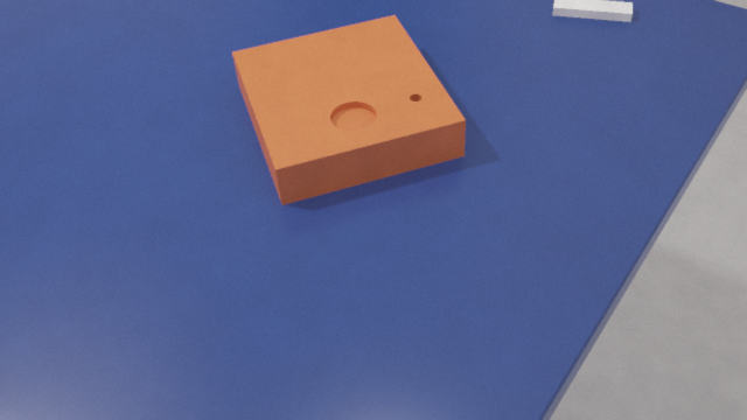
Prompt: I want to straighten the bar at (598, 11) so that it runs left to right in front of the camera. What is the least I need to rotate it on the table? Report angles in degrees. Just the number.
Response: 14

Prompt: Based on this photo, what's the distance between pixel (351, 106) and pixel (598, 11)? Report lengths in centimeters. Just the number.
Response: 31.8

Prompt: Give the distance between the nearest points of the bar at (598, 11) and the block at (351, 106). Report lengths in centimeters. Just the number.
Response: 18.0

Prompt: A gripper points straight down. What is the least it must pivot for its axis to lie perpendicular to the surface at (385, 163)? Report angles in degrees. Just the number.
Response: 90

